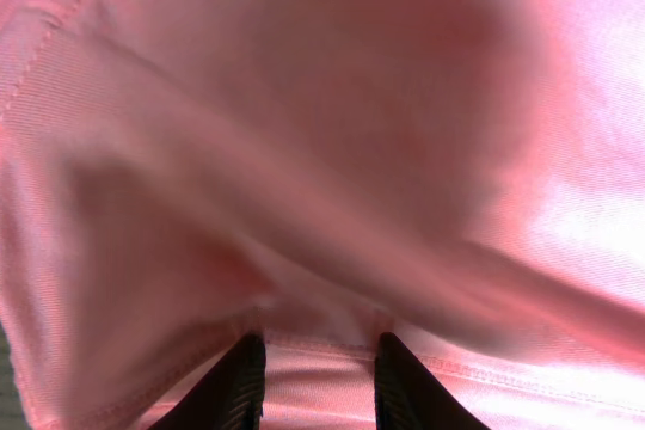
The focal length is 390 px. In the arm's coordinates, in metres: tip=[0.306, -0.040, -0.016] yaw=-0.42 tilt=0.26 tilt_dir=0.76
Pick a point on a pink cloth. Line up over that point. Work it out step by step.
Pink cloth: pixel (317, 172)
Going straight down, the gripper lands at: (307, 349)
Gap right in the image ≈ 0.001 m
Gap up in the image ≈ 0.043 m
Image right, in the arm's axes = (cos(yaw), sin(yaw)) = (cos(-0.42), sin(-0.42)) = (0.913, -0.408)
Image up, in the arm's axes = (-sin(yaw), cos(yaw)) = (0.408, 0.913)
Move = gap right · image right + gap up · image up = 0.001 · (0.913, -0.408) + 0.043 · (0.408, 0.913) = (0.018, 0.039) m
Goal = tip + move = (0.306, -0.040) + (0.018, 0.039) = (0.324, -0.001) m
Distance to move = √(0.018² + 0.039²) = 0.043 m
Lined up already (within 0.02 m)? 0.043 ≥ 0.02, so no
